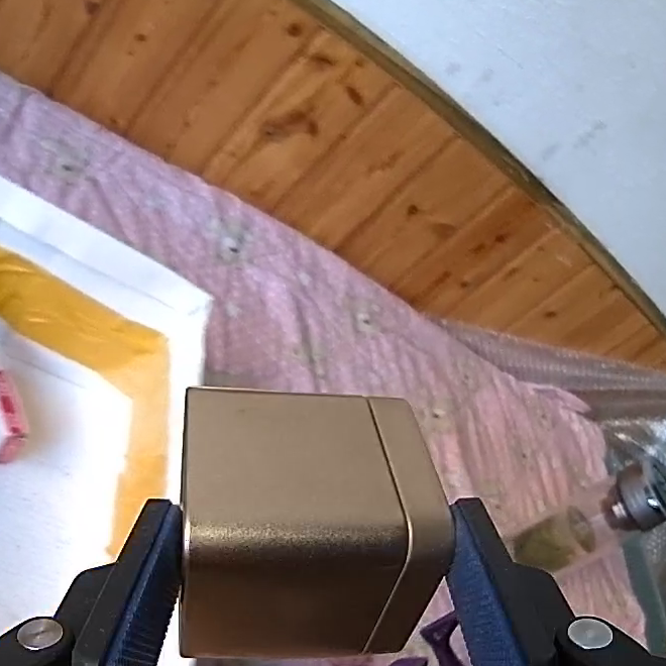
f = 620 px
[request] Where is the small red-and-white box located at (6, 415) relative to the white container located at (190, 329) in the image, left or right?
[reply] Left.
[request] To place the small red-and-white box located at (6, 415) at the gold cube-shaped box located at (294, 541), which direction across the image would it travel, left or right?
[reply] Right.
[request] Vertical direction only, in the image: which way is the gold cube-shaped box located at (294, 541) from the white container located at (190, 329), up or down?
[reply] Down.
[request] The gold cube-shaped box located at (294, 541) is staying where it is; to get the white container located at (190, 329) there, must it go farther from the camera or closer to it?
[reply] Closer.
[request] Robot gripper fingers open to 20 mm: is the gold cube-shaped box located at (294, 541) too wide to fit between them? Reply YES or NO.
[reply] YES.
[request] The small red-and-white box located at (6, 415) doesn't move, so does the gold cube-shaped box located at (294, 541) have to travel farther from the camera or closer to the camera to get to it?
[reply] Farther.
